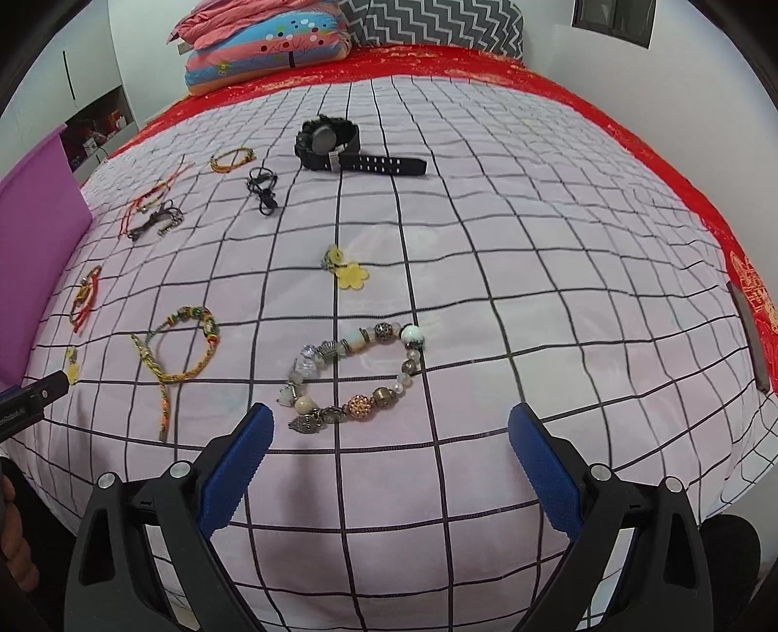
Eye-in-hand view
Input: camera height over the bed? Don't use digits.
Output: fourteen centimetres
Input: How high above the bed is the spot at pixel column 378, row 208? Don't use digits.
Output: zero centimetres
